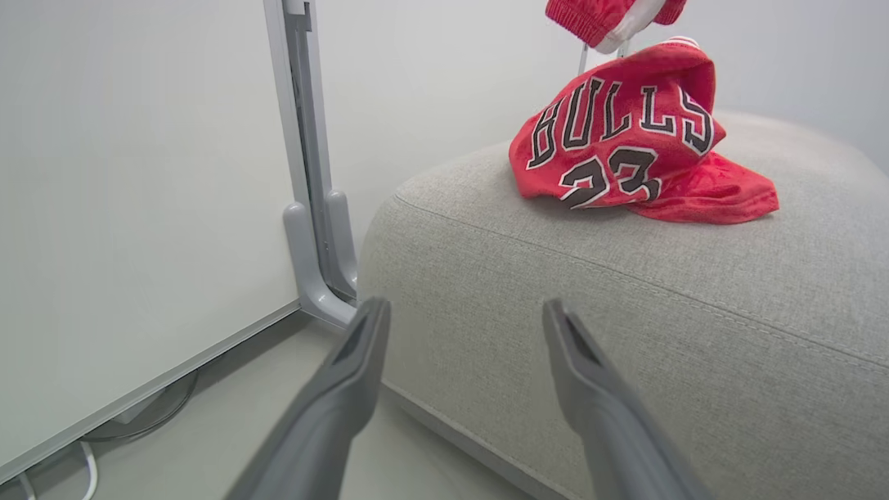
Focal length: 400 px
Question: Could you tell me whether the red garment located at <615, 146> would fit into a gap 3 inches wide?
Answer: no

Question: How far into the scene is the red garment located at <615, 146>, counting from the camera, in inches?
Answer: roughly 12 inches

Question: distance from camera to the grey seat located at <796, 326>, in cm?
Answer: roughly 24 centimetres

